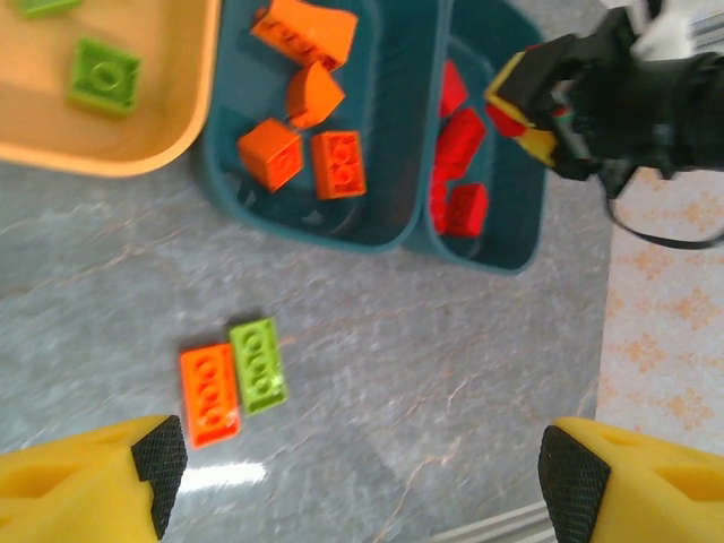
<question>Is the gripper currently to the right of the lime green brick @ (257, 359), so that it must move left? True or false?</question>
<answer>True</answer>
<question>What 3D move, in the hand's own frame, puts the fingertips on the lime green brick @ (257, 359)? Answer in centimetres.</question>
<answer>Left 7.4 cm / down 12.1 cm / forward 18.7 cm</answer>
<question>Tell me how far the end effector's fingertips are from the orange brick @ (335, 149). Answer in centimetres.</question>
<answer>Roughly 27.6 cm</answer>
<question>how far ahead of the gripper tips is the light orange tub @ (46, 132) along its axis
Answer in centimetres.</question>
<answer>Roughly 18.2 cm</answer>
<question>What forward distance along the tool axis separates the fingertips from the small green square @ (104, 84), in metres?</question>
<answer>Roughly 0.194 m</answer>
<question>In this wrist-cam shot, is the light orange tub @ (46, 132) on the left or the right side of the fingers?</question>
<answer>Left</answer>
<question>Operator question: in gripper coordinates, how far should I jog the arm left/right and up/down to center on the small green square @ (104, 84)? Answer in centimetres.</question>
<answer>Left 14.4 cm / up 6.0 cm</answer>
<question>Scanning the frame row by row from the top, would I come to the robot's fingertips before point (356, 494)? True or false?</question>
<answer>True</answer>
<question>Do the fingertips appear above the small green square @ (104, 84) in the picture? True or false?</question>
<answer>False</answer>
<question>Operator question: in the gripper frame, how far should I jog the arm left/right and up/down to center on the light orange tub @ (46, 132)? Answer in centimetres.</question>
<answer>Left 17.6 cm / up 3.5 cm</answer>
